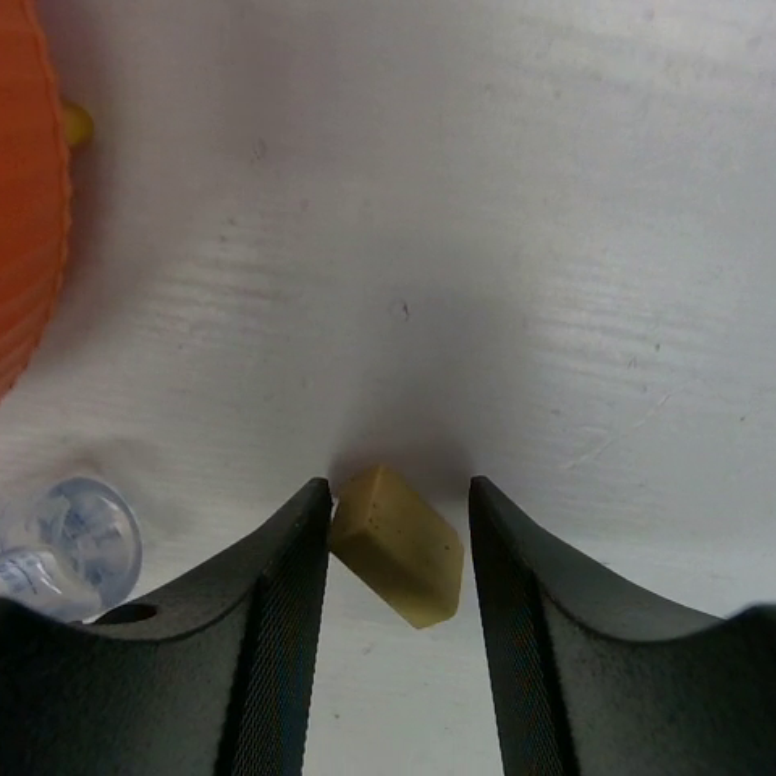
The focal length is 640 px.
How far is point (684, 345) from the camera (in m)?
0.134
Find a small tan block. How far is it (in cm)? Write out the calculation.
Location: (396, 544)
Edge pixels: (340, 489), (458, 602)
Size in the image = √((458 - 340)² + (602 - 489)²) = 163 px
Real size ≈ 3.7 cm
Depth = focal length · real size / size in the image = 640 · 3.7 / 163 = 14.5 cm
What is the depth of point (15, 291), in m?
0.092
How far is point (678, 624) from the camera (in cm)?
6.6
